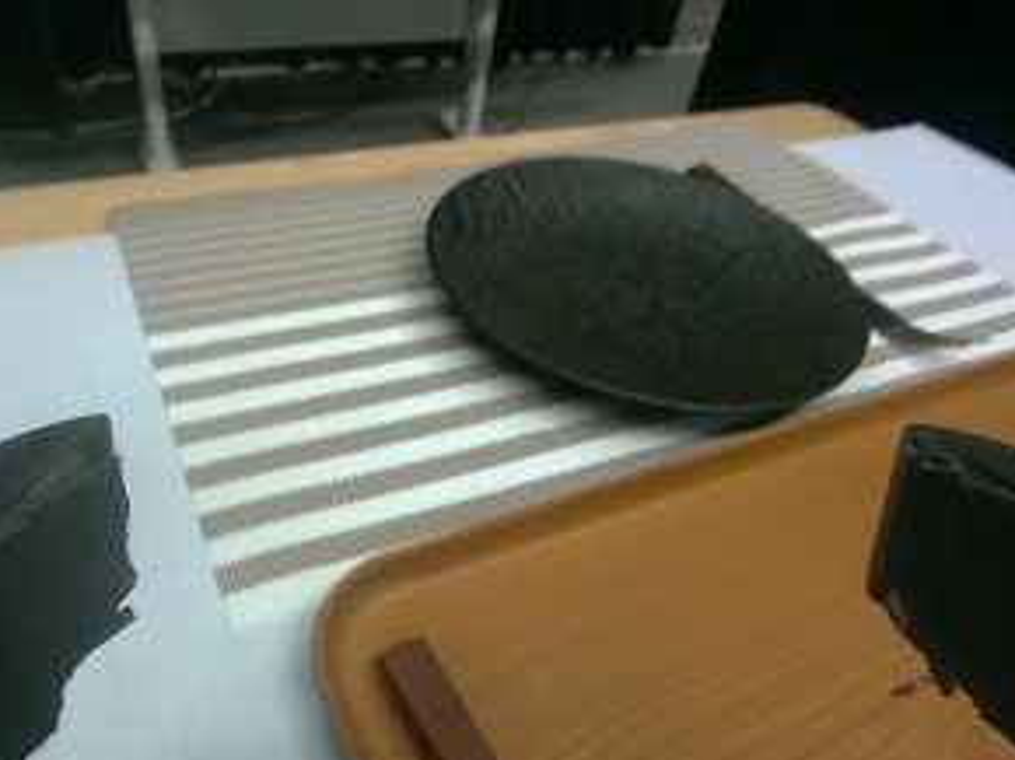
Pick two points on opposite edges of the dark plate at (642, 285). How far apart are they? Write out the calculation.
Real size ≈ 20.3 cm
Edge pixels: (430, 219), (862, 349)
Size in the image = sqrt((862 - 430)^2 + (349 - 219)^2) = 451 px
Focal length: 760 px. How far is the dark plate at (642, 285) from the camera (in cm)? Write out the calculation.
Distance from the camera = focal length * real size / size in the image = 760 * 20.3 / 451 = 34.2 cm
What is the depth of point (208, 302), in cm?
34.3
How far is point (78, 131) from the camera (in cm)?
182.4
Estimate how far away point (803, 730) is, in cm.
22.1
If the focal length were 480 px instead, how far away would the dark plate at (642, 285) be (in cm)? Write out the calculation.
Distance from the camera = focal length * real size / size in the image = 480 * 20.3 / 451 = 21.6 cm
